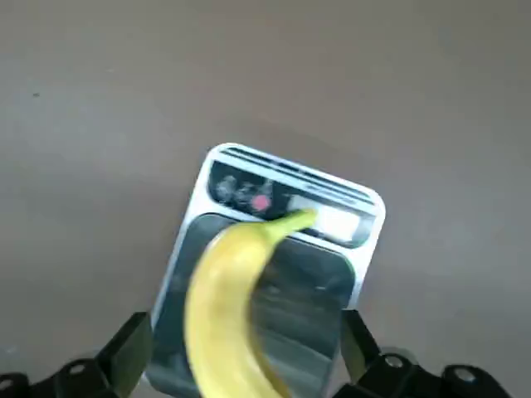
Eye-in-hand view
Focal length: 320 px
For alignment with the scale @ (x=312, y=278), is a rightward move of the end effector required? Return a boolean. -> true
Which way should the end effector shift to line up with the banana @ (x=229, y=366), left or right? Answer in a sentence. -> The lateral correction needed for the banana @ (x=229, y=366) is to the left.
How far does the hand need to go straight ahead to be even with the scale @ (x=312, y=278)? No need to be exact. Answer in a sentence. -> In the pointing direction, the distance still to close between the jaws and the scale @ (x=312, y=278) is 10cm.
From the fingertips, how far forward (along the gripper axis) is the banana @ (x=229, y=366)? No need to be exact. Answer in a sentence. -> Along the gripper's pointing direction, the banana @ (x=229, y=366) lies ahead of the fingertips by 4cm.
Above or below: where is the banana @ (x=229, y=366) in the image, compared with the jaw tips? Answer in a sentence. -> The banana @ (x=229, y=366) appears below the jaw tips in the image.
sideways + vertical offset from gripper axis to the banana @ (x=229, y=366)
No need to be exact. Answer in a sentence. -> In the tool frame, pointing the fingers straight at the banana @ (x=229, y=366) calls for a shift of 2cm to the left and 6cm down.
